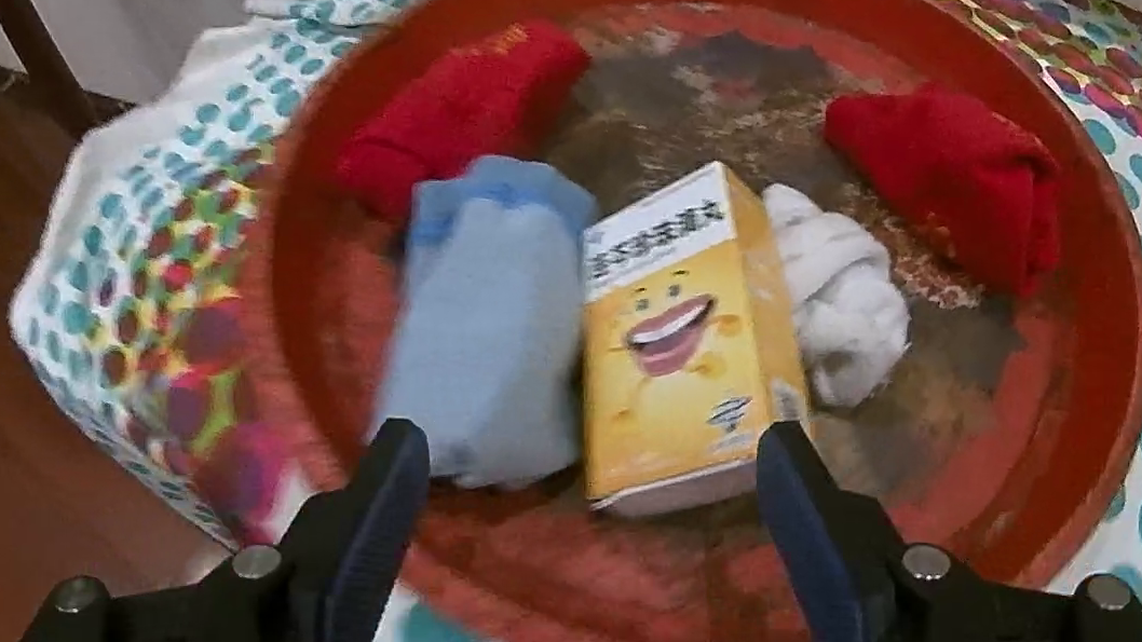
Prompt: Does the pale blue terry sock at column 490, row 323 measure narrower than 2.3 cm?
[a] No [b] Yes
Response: [a] No

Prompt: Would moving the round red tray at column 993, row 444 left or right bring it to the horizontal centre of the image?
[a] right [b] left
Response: [b] left

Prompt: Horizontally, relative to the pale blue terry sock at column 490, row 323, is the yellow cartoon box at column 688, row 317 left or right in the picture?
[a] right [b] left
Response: [a] right

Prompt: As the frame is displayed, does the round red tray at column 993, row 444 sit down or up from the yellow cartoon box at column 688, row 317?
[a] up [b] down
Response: [b] down

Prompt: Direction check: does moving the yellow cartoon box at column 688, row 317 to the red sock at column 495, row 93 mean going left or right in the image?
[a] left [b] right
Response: [a] left

